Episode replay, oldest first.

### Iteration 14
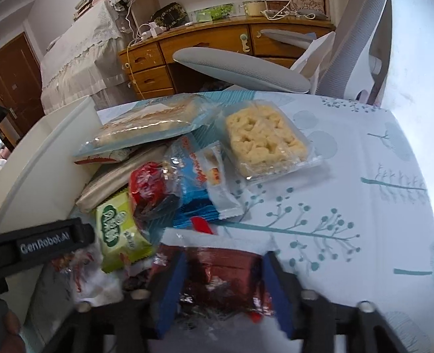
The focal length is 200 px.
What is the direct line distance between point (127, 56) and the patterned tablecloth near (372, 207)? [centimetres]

133.7 cm.


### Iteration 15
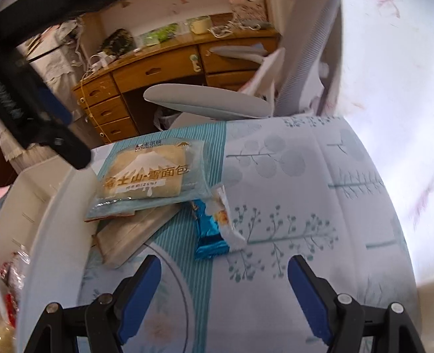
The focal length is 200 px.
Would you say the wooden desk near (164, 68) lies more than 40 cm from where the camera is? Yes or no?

Yes.

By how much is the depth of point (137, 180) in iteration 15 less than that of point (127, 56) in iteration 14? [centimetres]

77.7 cm.


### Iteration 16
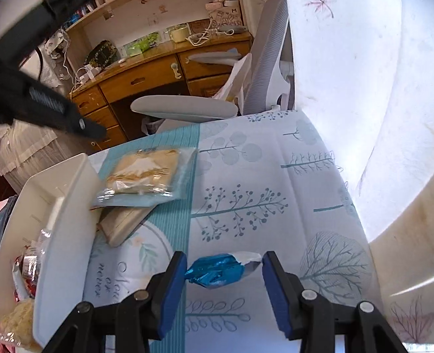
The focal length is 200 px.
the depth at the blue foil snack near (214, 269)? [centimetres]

10.7 cm.

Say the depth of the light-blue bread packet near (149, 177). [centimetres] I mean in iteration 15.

21.9 cm.

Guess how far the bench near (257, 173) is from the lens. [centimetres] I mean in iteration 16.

29.0 cm.

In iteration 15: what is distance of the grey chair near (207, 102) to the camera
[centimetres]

32.7 cm.

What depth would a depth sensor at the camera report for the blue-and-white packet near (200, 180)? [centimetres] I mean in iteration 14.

15.3 cm.

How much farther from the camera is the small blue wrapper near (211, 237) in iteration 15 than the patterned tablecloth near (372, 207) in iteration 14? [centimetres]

5.6 cm.

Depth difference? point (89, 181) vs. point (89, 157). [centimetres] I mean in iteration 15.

10.0 cm.

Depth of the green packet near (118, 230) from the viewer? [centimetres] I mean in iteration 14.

14.5 cm.

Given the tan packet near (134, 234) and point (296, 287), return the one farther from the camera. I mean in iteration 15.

The tan packet near (134, 234).

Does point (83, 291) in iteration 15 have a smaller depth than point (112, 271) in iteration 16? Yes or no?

Yes.

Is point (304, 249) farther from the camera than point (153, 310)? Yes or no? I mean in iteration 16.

Yes.

